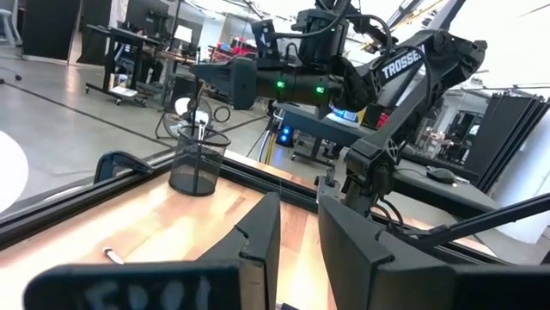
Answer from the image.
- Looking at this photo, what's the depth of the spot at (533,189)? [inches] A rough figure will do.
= 129
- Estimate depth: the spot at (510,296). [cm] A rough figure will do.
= 4
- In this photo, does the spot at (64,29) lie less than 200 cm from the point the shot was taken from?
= no
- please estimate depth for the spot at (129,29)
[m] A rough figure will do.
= 3.68
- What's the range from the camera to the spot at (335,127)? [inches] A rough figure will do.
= 33
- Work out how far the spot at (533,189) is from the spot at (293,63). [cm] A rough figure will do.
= 422
